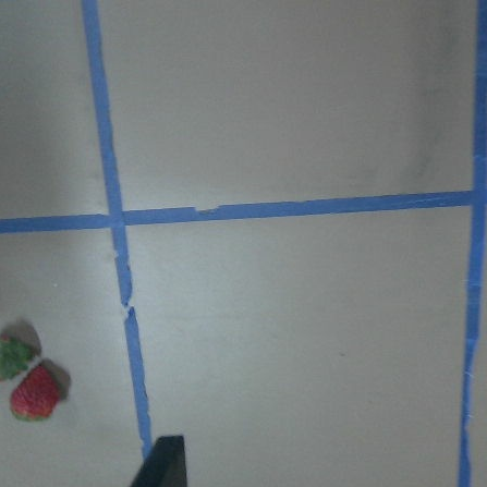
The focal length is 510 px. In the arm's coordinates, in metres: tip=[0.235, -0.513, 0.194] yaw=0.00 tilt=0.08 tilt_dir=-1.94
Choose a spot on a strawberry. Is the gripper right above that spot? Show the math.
Strawberry: pixel (35, 398)
Going straight down, the gripper lands at: (324, 293)
Gap right in the image ≈ -0.206 m
Gap up in the image ≈ -0.067 m
Image right, in the arm's axes = (cos(yaw), sin(yaw)) = (cos(0.00), sin(0.00)) = (1.000, 0.000)
Image up, in the arm's axes = (-sin(yaw), cos(yaw)) = (0.000, 1.000)
Move = gap right × image right + gap up × image up = -0.206 × (1.000, 0.000) + (-0.067) × (0.000, 1.000) = (-0.206, -0.067) m
Target = tip + move = (0.235, -0.513) + (-0.206, -0.067) = (0.029, -0.580) m
Distance to move = √((-0.206)² + (-0.067)²) = 0.217 m
Lined up (within 0.02 m)? 0.217 ≥ 0.02, so no
